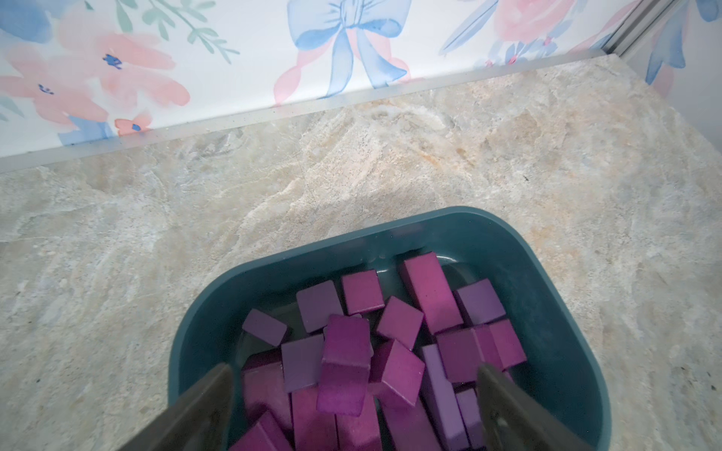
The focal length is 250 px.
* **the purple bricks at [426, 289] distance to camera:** 8.0 inches
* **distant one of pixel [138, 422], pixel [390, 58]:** Pixel [390, 58]
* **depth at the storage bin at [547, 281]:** 6.9 inches
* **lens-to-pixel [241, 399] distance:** 7.2 inches
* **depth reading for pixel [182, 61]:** 10.0 inches
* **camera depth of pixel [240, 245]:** 9.2 inches
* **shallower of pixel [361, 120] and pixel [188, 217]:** Pixel [188, 217]
